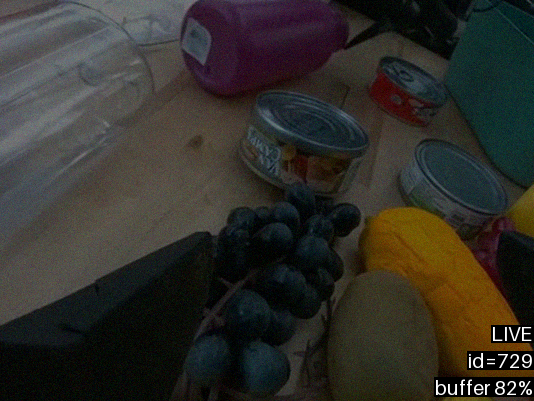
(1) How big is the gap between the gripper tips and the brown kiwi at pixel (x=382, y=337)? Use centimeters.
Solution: 8.2 cm
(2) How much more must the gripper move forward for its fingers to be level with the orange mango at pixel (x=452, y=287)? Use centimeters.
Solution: 8.2 cm
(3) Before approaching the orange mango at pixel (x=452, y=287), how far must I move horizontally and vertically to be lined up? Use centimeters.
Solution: 5.6 cm to the right, 7.0 cm down
